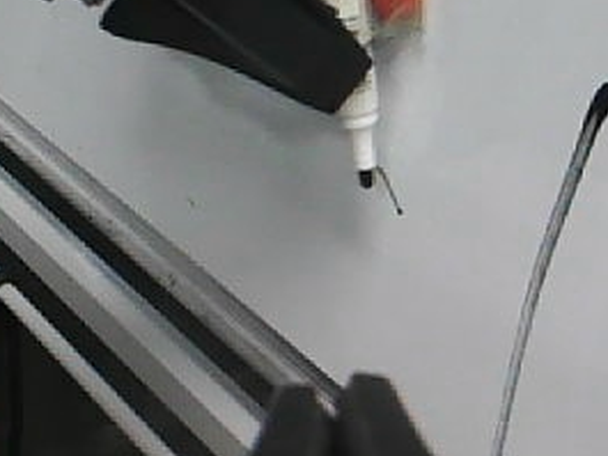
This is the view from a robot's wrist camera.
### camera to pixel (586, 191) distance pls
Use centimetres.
Around 29.5 cm.

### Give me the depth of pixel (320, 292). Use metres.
0.395 m, roughly.

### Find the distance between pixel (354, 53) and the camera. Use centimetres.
It's 31.7 cm away.

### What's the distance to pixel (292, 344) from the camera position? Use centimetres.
Pixel (292, 344) sits about 41.5 cm away.

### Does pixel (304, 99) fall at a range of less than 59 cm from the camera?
Yes

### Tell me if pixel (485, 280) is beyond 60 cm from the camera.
No

